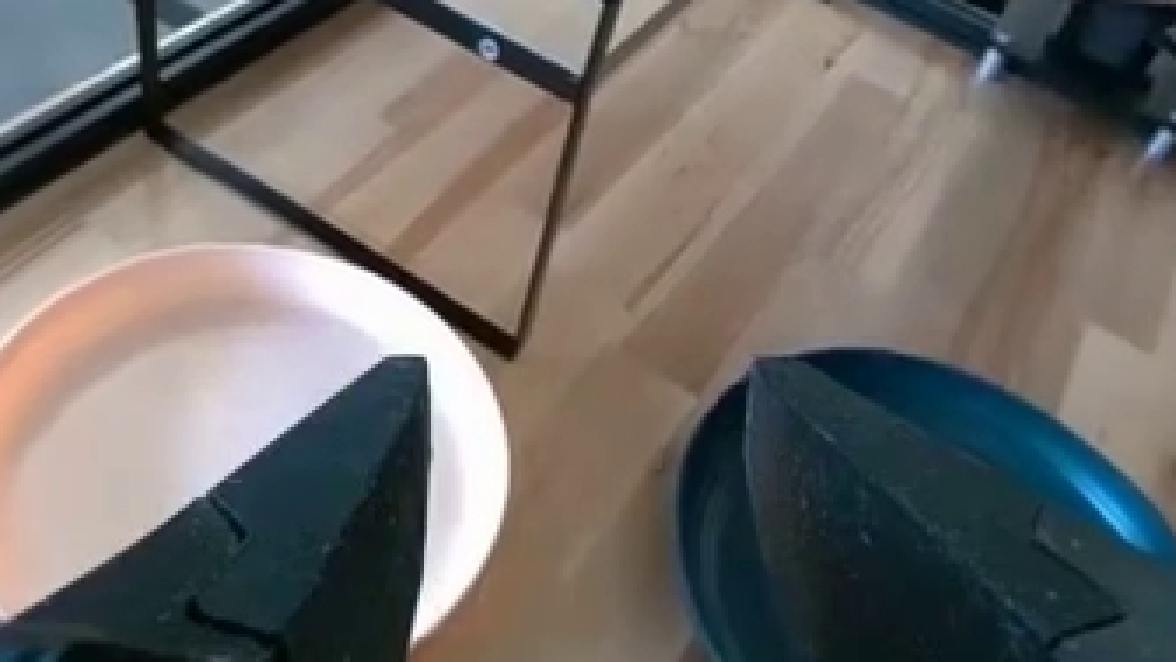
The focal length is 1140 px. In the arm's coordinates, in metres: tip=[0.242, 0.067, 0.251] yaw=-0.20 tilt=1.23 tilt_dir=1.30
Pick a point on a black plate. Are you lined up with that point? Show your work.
Black plate: pixel (932, 394)
Going straight down, the gripper lands: below the image
Gap right in the image ≈ 0.211 m
Gap up in the image ≈ 0.236 m
Image right, in the arm's axes = (cos(yaw), sin(yaw)) = (cos(-0.20), sin(-0.20)) = (0.980, -0.199)
Image up, in the arm's axes = (-sin(yaw), cos(yaw)) = (0.199, 0.980)
Move = gap right × image right + gap up × image up = 0.211 × (0.980, -0.199) + 0.236 × (0.199, 0.980) = (0.254, 0.189) m
Goal = tip + move = (0.242, 0.067) + (0.254, 0.189) = (0.496, 0.256) m
Distance to move = √(0.254² + 0.189²) = 0.317 m
Lined up (within 0.02 m)? 0.317 ≥ 0.02, so no
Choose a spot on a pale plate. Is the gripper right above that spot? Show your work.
Pale plate: pixel (155, 376)
Going straight down, the gripper lands: below the image
Gap right in the image ≈ -0.096 m
Gap up in the image ≈ 0.218 m
Image right, in the arm's axes = (cos(yaw), sin(yaw)) = (cos(-0.20), sin(-0.20)) = (0.980, -0.199)
Image up, in the arm's axes = (-sin(yaw), cos(yaw)) = (0.199, 0.980)
Move = gap right × image right + gap up × image up = -0.096 × (0.980, -0.199) + 0.218 × (0.199, 0.980) = (-0.051, 0.233) m
Goal = tip + move = (0.242, 0.067) + (-0.051, 0.233) = (0.191, 0.300) m
Distance to move = √((-0.051)² + 0.233²) = 0.239 m
Lined up (within 0.02 m)? 0.239 ≥ 0.02, so no
